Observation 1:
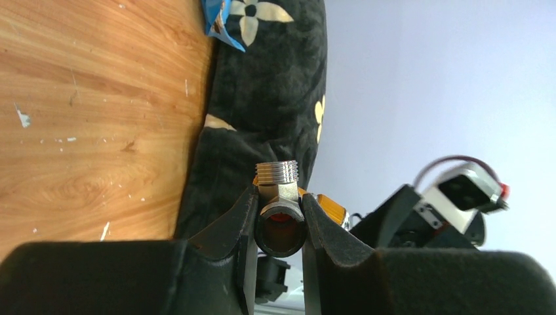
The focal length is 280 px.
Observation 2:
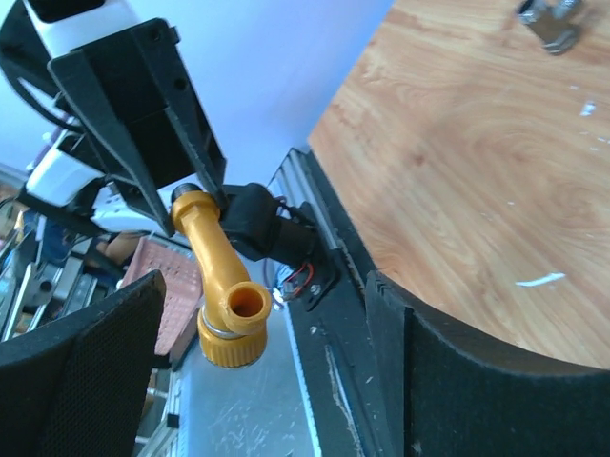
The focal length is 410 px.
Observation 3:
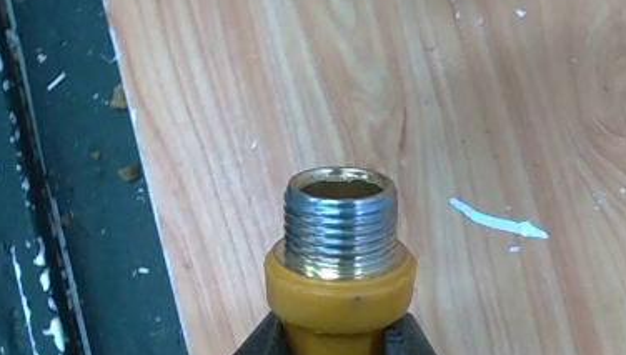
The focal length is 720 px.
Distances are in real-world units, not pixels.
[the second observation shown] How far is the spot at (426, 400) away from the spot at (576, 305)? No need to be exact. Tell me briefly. Estimated: 0.24m.
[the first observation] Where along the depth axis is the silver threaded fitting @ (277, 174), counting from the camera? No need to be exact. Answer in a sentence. The camera is 0.13m from the silver threaded fitting @ (277, 174).
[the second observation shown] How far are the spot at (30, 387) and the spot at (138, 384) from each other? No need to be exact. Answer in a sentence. It's about 0.06m.
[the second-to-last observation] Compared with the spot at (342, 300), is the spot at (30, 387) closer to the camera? yes
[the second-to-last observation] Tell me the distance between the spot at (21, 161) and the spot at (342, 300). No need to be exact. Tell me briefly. 0.67m or so.
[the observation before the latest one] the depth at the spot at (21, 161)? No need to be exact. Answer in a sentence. The depth is 0.74m.
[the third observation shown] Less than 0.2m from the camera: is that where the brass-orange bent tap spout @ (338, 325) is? yes
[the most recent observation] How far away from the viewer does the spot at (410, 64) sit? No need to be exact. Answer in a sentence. The camera is 0.25m from the spot at (410, 64).
